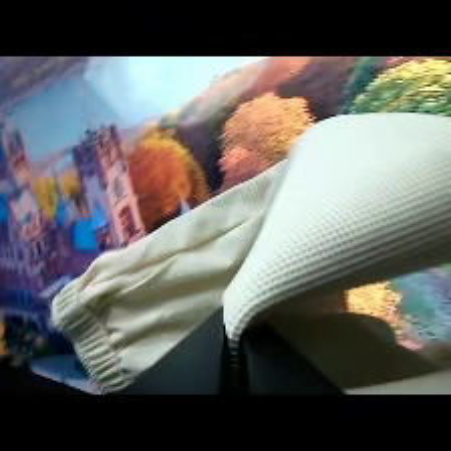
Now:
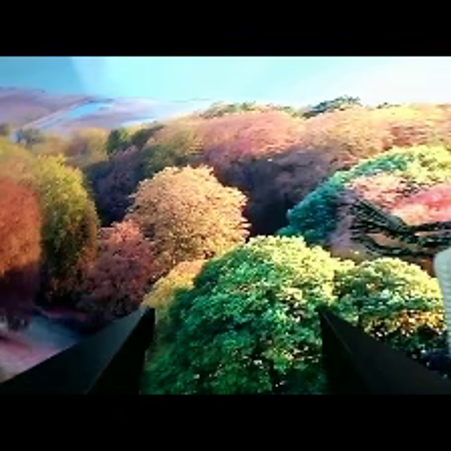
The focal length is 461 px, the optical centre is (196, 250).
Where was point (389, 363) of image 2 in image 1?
on the gripper
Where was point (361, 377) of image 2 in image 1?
on the gripper
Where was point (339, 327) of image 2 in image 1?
on the gripper
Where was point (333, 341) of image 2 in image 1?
on the gripper
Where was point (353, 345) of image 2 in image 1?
on the gripper
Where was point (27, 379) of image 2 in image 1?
on the gripper
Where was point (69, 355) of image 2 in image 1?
on the gripper
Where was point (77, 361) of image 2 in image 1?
on the gripper
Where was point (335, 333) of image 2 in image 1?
on the gripper
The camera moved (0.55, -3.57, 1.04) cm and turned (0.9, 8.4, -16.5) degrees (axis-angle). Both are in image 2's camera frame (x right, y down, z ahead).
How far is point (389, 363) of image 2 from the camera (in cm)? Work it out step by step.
Match in image 1: it moves with the camera, so can't triangulate
Depth ≈ 11.9 cm
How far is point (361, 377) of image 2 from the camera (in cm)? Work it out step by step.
Match in image 1: it moves with the camera, so can't triangulate
Depth ≈ 12.3 cm
